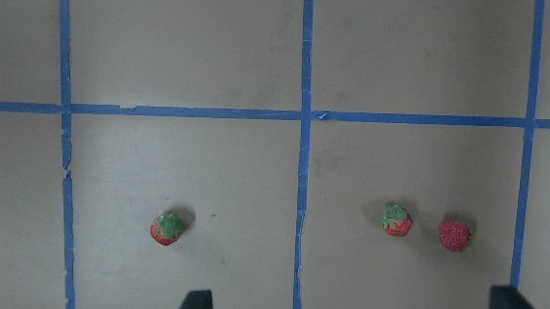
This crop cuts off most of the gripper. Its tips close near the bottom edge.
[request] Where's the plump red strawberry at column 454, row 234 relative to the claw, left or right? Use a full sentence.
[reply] Aligning the TCP with the plump red strawberry at column 454, row 234 requires a shift to the right.
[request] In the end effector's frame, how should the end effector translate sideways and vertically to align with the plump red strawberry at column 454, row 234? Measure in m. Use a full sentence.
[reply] The in-plane displacement from the gripper axis to the plump red strawberry at column 454, row 234 amounts to 0.129 m right and 0.075 m down.
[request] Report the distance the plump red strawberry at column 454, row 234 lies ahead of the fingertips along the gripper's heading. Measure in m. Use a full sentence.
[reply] For the fingertips to be even with the plump red strawberry at column 454, row 234, the arm must advance 0.300 m.
